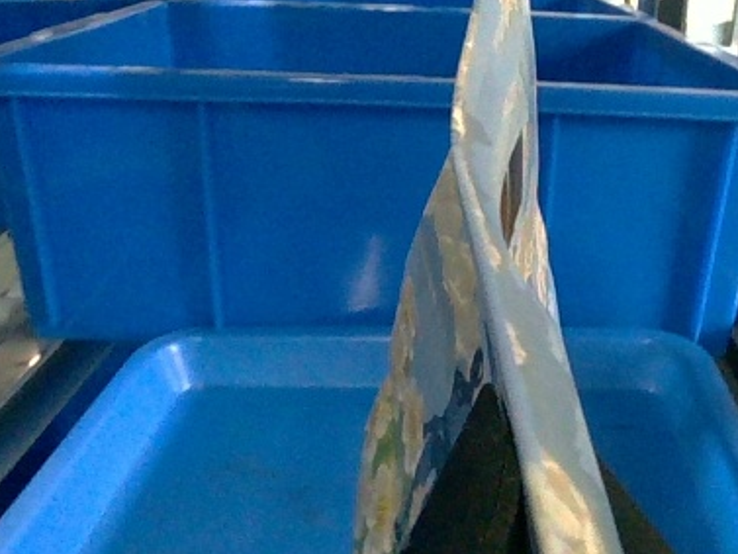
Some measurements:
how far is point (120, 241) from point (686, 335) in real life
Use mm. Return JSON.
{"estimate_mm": 339}
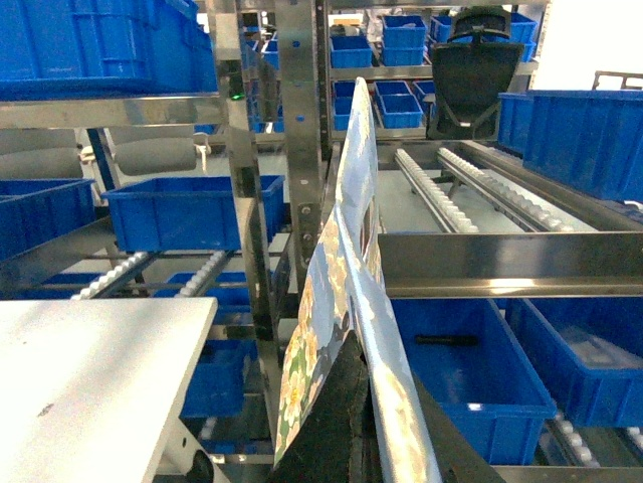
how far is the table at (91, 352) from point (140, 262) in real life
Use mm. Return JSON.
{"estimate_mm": 513}
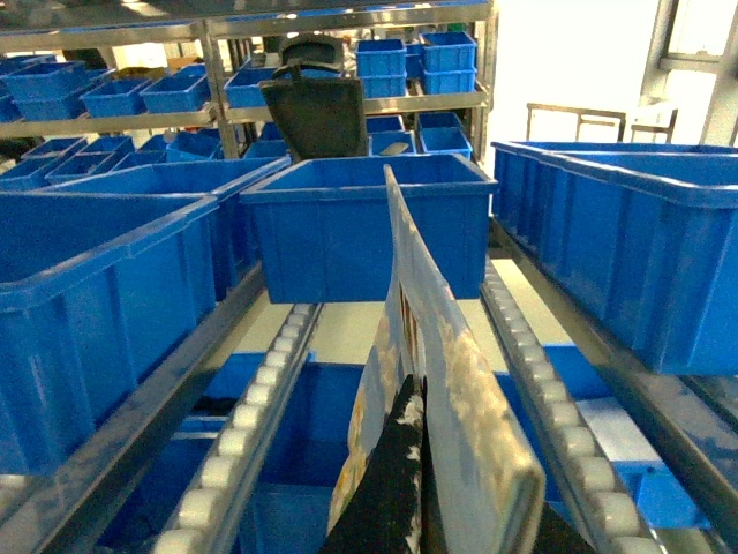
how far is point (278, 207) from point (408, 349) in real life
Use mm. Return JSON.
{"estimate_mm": 554}
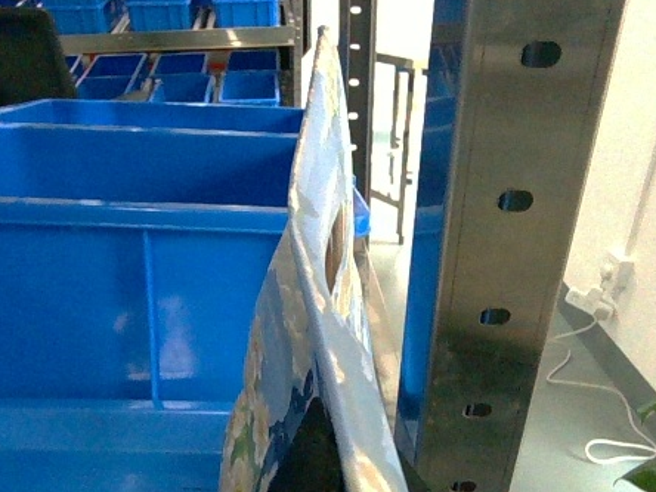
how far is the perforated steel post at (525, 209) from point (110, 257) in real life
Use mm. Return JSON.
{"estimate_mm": 264}
